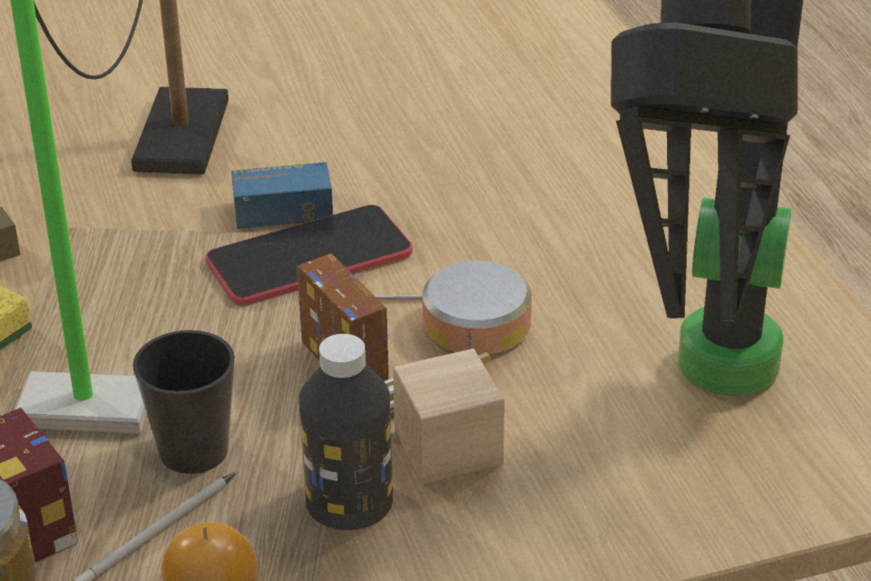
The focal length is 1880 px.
What is the distance between the camera and the box at (341,310)?
Its depth is about 138 cm.

Roughly how far is the cup at (187,414) from the box at (341,310) in the actual scene?
I get 15 cm.

Find the depth of the can at (476,307).
I'd estimate 144 cm.

Guess how far the cup at (187,414) is from the lens.
Somewhere near 130 cm.

Checking: how far is the cube at (448,416) from the can at (476,307)?
Roughly 16 cm in a straight line.

What's the distance to the cube at (448,416) from the camera position?
Maybe 131 cm.

Give the depth of pixel (325,352) relative to the camera.
That's 124 cm.

Can you estimate how far pixel (10,302) is from pixel (325,352)?
34 cm

